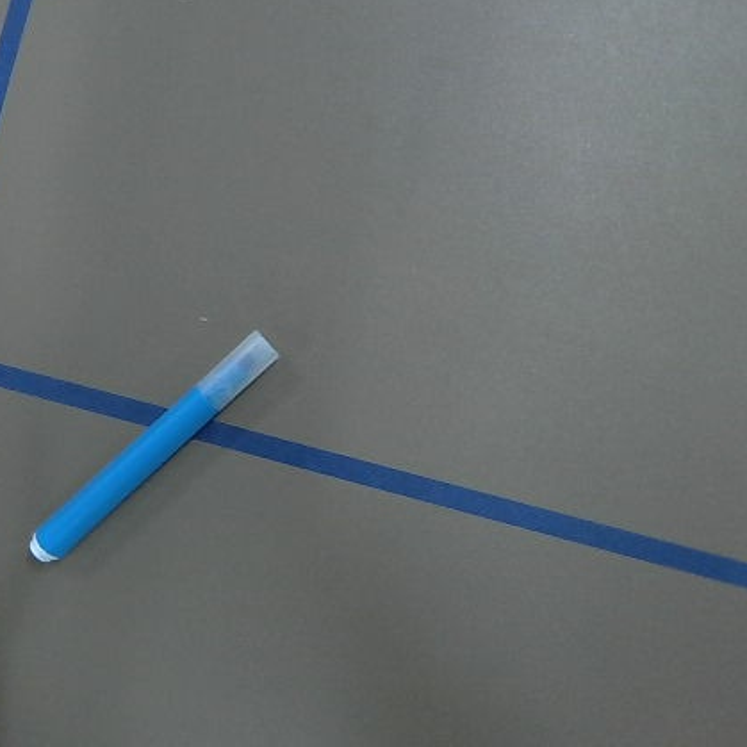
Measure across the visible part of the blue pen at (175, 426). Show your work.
Physical span: about 13.2 cm
Edge pixels: (35, 557), (267, 341)
Apparent span = sqrt((267 - 35)^2 + (557 - 341)^2) = 317 px
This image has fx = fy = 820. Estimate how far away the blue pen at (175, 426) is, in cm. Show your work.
Depth = focal length * physical span / apparent span = 820 * 13.2 / 317 = 34.1 cm
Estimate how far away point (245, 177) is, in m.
0.365
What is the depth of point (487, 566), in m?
0.342
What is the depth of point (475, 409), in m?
0.348
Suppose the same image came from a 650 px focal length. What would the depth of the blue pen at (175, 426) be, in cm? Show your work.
Depth = focal length * physical span / apparent span = 650 * 13.2 / 317 = 27.1 cm
